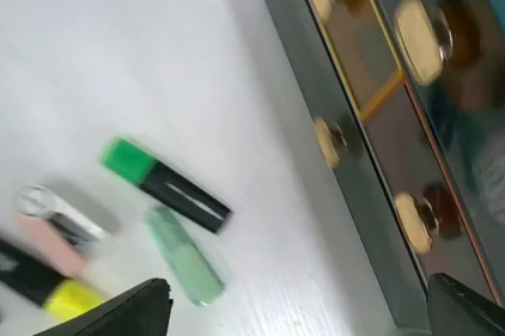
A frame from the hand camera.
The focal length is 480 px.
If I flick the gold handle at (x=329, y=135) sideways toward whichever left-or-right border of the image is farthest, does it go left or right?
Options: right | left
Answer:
left
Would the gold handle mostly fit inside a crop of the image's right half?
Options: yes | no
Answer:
yes
